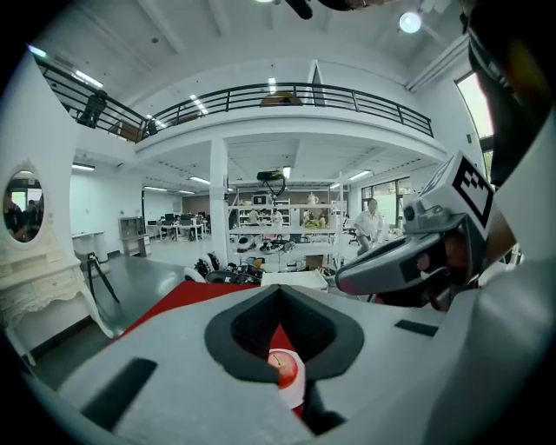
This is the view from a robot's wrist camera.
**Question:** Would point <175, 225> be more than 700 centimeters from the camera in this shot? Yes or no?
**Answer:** No

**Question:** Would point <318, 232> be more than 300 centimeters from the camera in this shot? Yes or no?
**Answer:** No

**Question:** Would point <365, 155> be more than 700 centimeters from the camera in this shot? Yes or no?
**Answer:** No

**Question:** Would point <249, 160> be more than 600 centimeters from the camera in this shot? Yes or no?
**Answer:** No

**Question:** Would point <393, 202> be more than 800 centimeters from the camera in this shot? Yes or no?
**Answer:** No

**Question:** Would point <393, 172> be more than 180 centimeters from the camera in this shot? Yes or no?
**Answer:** Yes

